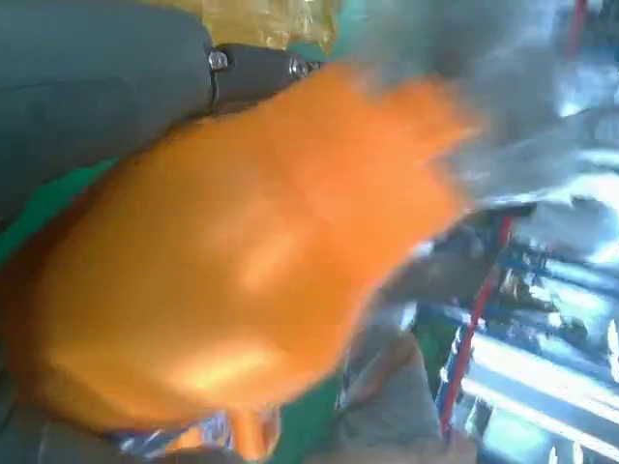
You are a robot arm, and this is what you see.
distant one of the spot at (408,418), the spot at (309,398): The spot at (408,418).
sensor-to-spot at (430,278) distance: 87.8 cm.
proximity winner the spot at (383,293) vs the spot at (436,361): The spot at (383,293).
